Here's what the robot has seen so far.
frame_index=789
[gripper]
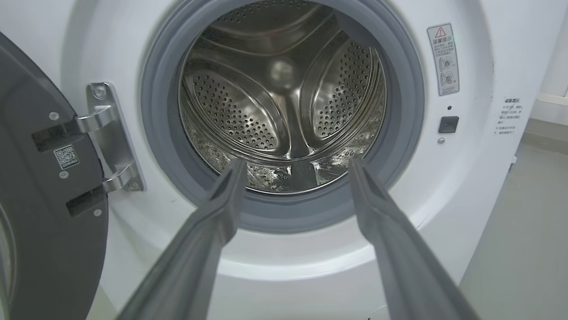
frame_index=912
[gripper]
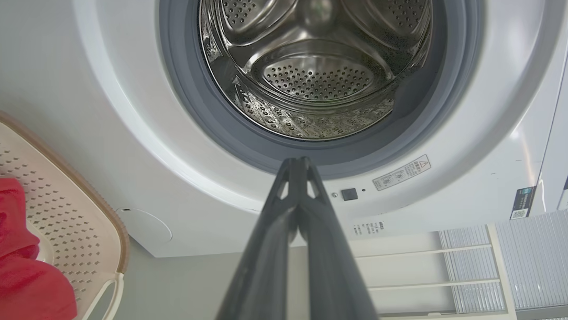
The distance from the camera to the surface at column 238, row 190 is 432 mm.
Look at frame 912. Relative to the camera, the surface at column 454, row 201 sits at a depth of 347 mm.
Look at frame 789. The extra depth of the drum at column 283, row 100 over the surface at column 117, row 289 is 304 mm.
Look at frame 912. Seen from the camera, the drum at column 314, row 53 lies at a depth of 692 mm.
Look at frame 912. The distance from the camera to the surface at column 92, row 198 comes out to 390 mm.
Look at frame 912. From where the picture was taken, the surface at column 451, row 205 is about 354 mm away.
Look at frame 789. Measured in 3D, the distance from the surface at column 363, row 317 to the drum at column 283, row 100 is 565 mm.
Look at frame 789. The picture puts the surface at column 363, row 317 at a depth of 493 mm.
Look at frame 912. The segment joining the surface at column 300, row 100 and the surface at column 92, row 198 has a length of 566 mm.
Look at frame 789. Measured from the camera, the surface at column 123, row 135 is 327 mm away.
